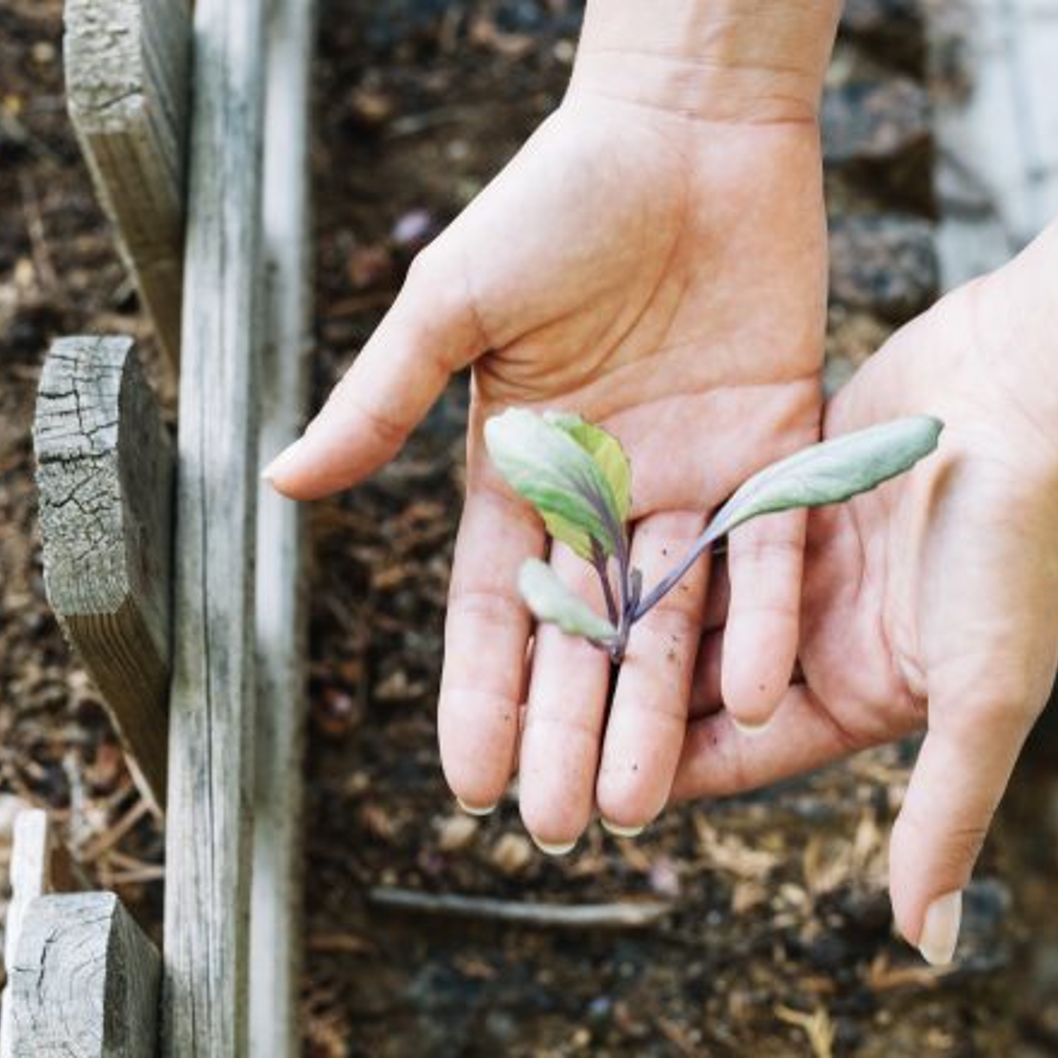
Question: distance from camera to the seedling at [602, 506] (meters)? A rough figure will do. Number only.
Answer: 0.65

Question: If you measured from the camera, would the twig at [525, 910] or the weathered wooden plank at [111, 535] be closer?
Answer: weathered wooden plank

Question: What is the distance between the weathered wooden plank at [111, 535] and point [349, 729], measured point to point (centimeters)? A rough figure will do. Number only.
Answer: 20

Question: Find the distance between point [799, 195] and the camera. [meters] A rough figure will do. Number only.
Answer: 0.75

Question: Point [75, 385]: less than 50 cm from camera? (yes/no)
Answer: no

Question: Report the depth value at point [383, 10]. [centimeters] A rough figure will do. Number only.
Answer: 96

